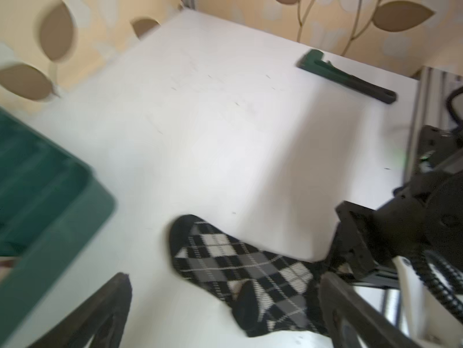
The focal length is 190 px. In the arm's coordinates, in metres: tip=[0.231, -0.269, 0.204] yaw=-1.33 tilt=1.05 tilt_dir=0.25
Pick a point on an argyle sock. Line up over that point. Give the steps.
Argyle sock: at (264, 283)
Where the gripper would land: (228, 302)
Gap right in the picture ≈ 0.048 m
Gap up in the picture ≈ 0.020 m
Picture right, in the arm's axes = (cos(yaw), sin(yaw)) = (cos(-1.33), sin(-1.33)) = (0.238, -0.971)
Picture up, in the arm's axes = (-sin(yaw), cos(yaw)) = (0.971, 0.238)
Move = gap right · picture right + gap up · picture up = 0.048 · (0.238, -0.971) + 0.020 · (0.971, 0.238) = (0.031, -0.042) m
Target = tip + move = (0.231, -0.269) + (0.031, -0.042) = (0.262, -0.311) m
Distance to move = √(0.031² + (-0.042)²) = 0.052 m
Lined up before the move (within 0.02 m)? 0.052 ≥ 0.02, so no
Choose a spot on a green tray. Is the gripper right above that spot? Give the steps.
Green tray: at (30, 206)
Where the gripper would land: (228, 302)
Gap right in the picture ≈ -0.248 m
Gap up in the picture ≈ 0.099 m
Picture right, in the arm's axes = (cos(yaw), sin(yaw)) = (cos(-1.33), sin(-1.33)) = (0.238, -0.971)
Picture up, in the arm's axes = (-sin(yaw), cos(yaw)) = (0.971, 0.238)
Move = gap right · picture right + gap up · picture up = -0.248 · (0.238, -0.971) + 0.099 · (0.971, 0.238) = (0.037, 0.264) m
Target = tip + move = (0.231, -0.269) + (0.037, 0.264) = (0.268, -0.005) m
Distance to move = √(0.037² + 0.264²) = 0.267 m
Lined up (within 0.02 m)? 0.267 ≥ 0.02, so no
